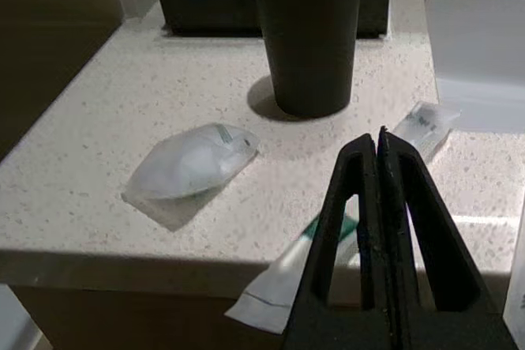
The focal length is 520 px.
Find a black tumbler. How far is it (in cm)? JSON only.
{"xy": [307, 20], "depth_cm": 33.2}
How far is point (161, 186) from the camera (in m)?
0.319
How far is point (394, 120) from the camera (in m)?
0.391
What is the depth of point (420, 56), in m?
0.463
